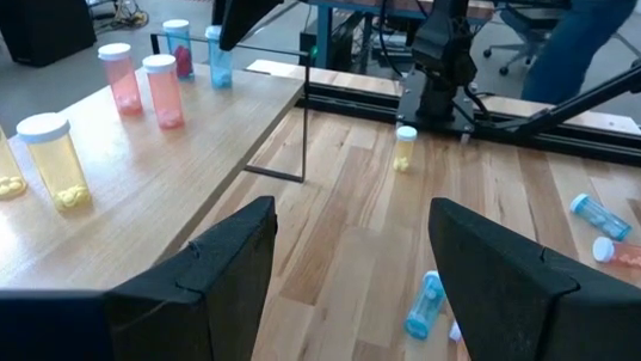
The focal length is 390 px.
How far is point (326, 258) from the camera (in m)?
0.417
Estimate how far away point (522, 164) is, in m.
0.578
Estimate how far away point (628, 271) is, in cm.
41.5
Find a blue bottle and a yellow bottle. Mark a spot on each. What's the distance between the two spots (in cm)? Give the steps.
Blue bottle: pixel (586, 207), depth ≈ 47.8 cm
Yellow bottle: pixel (44, 128), depth ≈ 22.8 cm
Gap in the image plane ≈ 50.1 cm
Depth gap = 47.8 − 22.8 = 25.0 cm
Total distance = √(gap in the image plane² + depth gap²) = √(50.1² + 25.0²) = 56.0 cm
